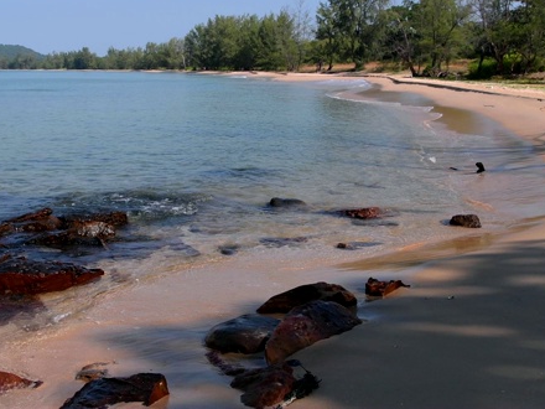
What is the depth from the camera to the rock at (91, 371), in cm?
441.2
